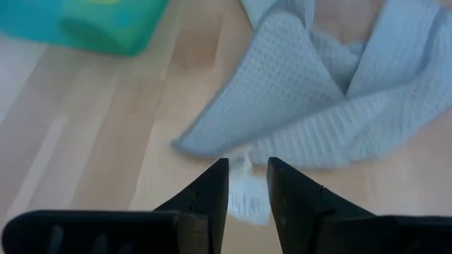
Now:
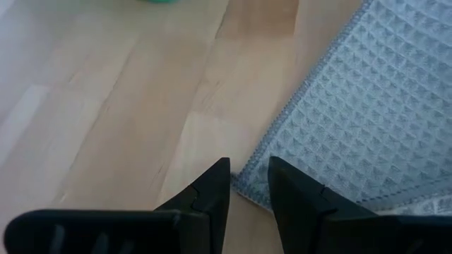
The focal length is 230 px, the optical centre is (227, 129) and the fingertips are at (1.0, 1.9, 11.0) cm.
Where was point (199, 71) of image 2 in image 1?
[158, 96]
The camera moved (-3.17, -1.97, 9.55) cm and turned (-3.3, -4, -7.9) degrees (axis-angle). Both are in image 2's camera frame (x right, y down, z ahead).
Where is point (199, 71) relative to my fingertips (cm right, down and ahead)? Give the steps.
In image 1: (158, 96)
Lens distortion: small
With the camera's turn undone = (158, 96) rotated by (3.3, 4, 7.9) degrees = (180, 75)
Shift in x = 180 − 199 = -19 px
Pixels from centre = 180 − 227 = -47 px
Depth = (focal length × move right − pixels from centre × move ahead) ÷ shift = (230 × (-3.17) − (-47) × 9.55) ÷ (-19) = (-729.1 − (-448.85)) ÷ (-19) = -280.25 ÷ (-19) = 14.8 cm
Right of the camera = (x − centre x) × depth ÷ focal length = (199 − 227) × 14.8 ÷ 230 = -1.8 cm
Down from the camera = (y − centre y) × depth ÷ focal length = (71 − 129) × 14.8 ÷ 230 = -3.7 cm
From the fingertips = (right, down, depth) − fingertips = (-1.8, -3.7, 14.8) − (1.0, 1.9, 11.0) = (-2.8, -5.6, 3.8) cm
Between the fingers? no
